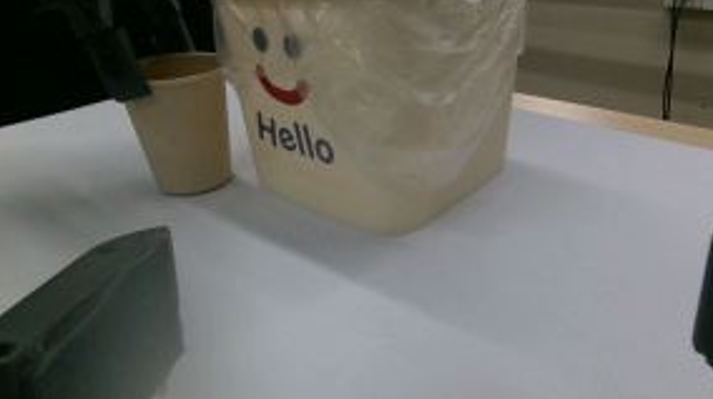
When the cup at (176, 116) and the bin at (370, 28) are compared by distance to the camera, the closer is the bin.
The estimated width of the cup at (176, 116) is 55mm.
